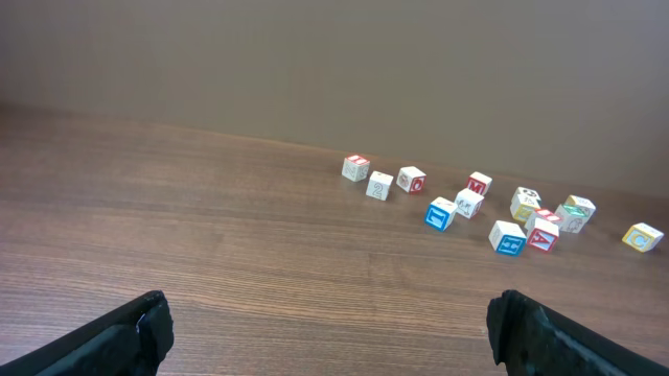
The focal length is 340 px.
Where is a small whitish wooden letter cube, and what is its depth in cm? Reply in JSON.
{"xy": [642, 236], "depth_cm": 49.3}
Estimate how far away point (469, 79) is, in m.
0.57
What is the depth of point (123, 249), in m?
0.34
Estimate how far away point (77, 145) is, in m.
0.50
